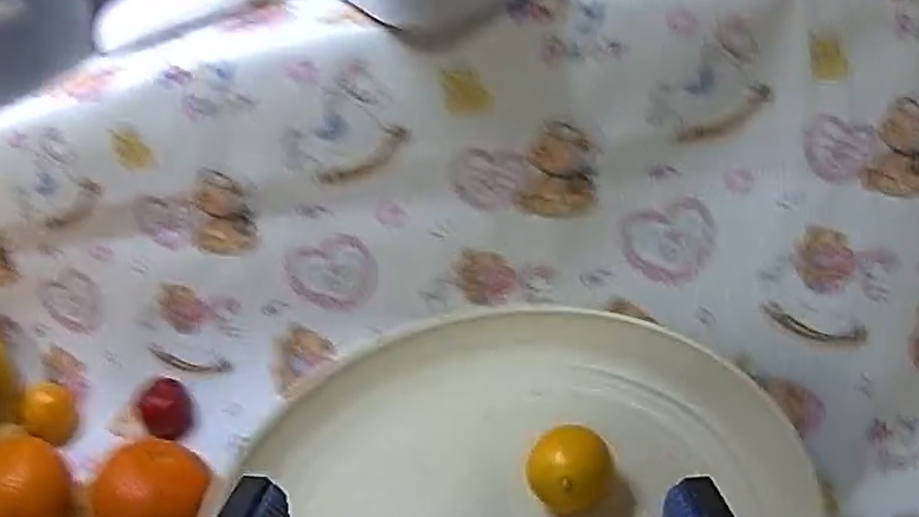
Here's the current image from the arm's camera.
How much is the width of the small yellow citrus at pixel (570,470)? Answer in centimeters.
roughly 2.9 cm
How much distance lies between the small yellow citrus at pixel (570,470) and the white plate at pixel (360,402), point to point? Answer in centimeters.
roughly 9.4 cm
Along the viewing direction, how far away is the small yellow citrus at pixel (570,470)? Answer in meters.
roughly 0.223 m
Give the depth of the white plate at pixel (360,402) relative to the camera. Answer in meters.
roughly 0.278 m
